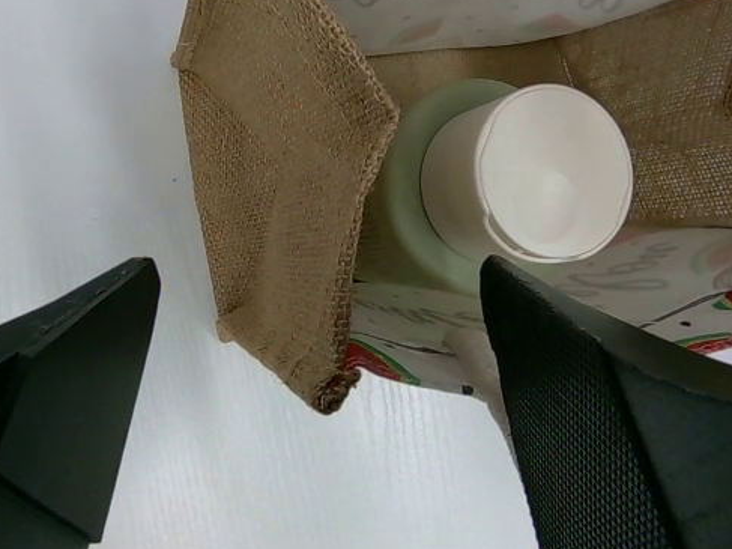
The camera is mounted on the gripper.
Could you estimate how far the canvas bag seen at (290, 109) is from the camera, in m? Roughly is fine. 0.19m
